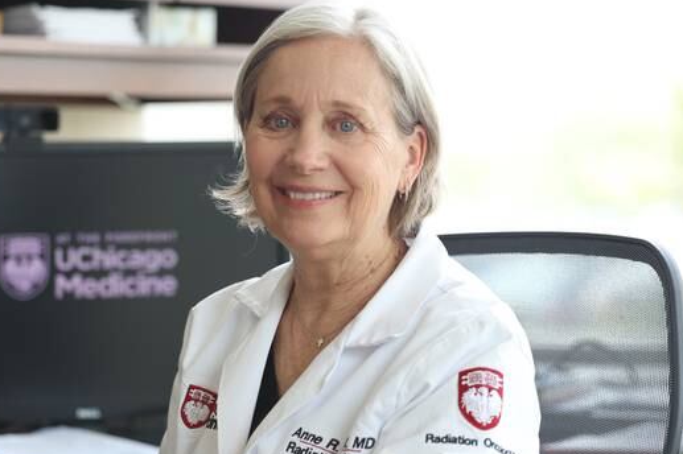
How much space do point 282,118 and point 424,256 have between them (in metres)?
0.23

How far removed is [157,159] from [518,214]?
1087 millimetres

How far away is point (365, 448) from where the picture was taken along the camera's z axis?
5.04ft

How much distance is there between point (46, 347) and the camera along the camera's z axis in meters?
2.58

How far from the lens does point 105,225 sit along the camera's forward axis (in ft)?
8.61

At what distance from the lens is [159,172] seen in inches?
104

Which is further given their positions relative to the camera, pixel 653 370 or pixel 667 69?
pixel 667 69

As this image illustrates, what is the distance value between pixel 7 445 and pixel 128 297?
34cm

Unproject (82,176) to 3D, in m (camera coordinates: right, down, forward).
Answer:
(-0.45, -0.09, 2.61)

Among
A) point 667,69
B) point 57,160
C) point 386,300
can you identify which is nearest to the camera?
point 386,300

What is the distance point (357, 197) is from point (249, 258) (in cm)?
96

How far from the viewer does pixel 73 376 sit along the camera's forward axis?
8.47 ft

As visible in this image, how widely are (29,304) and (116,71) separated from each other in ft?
1.50

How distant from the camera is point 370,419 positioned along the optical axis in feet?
5.05

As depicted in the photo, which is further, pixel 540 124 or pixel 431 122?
pixel 540 124

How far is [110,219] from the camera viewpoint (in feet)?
8.61

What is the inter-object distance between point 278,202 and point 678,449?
0.55 meters

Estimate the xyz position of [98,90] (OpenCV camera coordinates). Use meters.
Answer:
(-0.44, -0.25, 2.70)

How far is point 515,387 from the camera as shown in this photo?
1.52 meters

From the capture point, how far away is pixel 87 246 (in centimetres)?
261

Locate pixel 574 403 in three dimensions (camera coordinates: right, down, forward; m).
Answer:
(0.29, 0.22, 1.86)

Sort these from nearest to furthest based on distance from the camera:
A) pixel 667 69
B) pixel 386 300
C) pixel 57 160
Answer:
pixel 386 300
pixel 57 160
pixel 667 69

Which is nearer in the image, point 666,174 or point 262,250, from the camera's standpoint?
point 262,250
